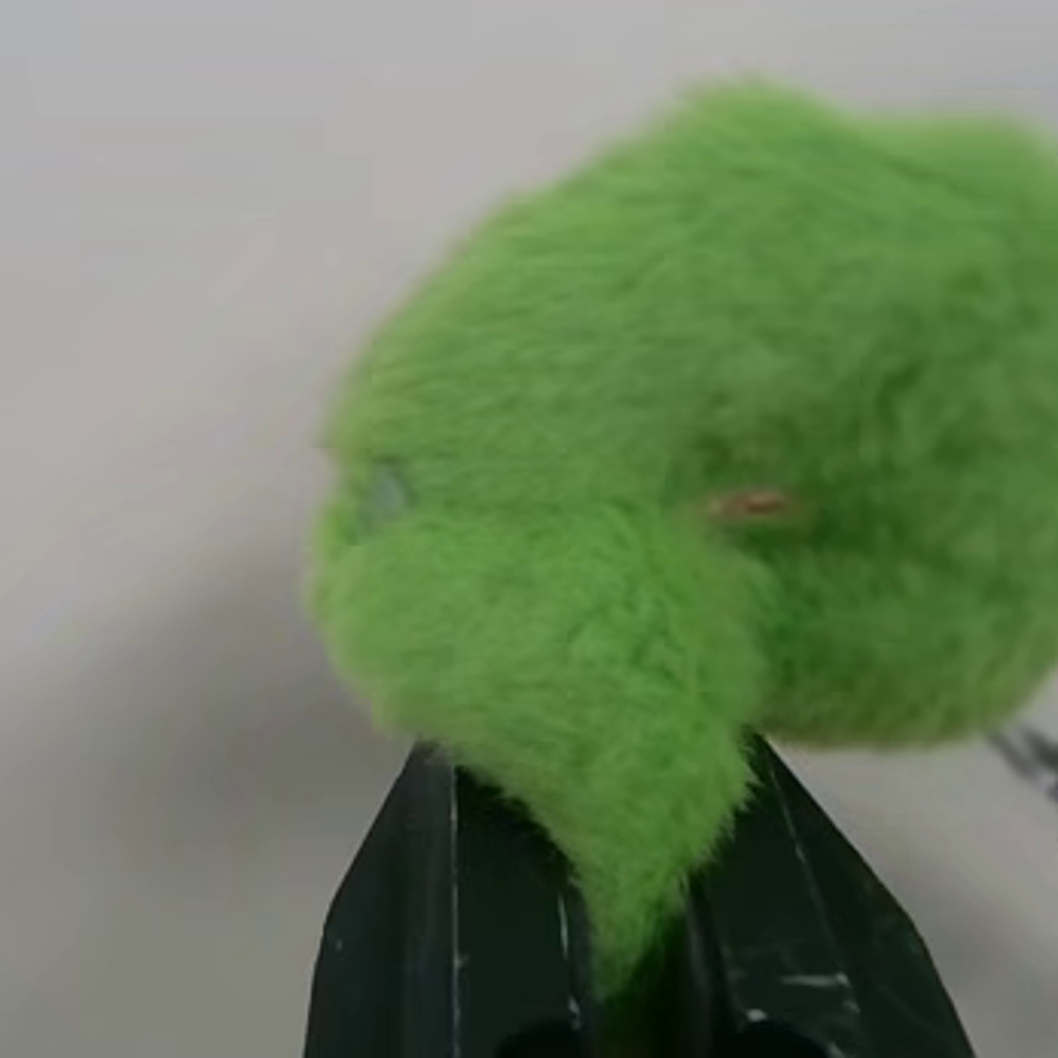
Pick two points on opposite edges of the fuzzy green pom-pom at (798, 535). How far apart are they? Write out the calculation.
True size ≈ 4.3 cm
Edges: (553, 187), (940, 738)
Size in pixels = sqrt((940 - 553)^2 + (738 - 187)^2) = 673 px
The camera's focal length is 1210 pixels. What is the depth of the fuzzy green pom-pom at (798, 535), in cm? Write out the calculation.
Distance from the camera = focal length * true size / size in pixels = 1210 * 4.3 / 673 = 7.7 cm
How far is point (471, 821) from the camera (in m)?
0.07
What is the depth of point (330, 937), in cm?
6.8
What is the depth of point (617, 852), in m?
0.07
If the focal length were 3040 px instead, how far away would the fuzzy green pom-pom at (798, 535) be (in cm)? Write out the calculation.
Distance from the camera = focal length * true size / size in pixels = 3040 * 4.3 / 673 = 19.4 cm
